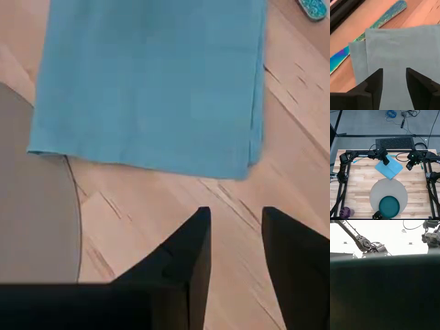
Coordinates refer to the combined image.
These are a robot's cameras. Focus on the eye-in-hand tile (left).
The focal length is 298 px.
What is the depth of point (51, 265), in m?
0.281
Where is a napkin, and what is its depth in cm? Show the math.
Pixel: (156, 82)
Edges: (36, 84), (264, 90)
Span in pixels = √((264 − 36)² + (90 − 84)²) = 228 px
Actual span ≈ 23.3 cm
Depth = focal length × actual span / span in pixels = 298 × 23.3 / 228 = 30.5 cm
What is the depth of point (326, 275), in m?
0.060
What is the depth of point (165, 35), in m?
0.299
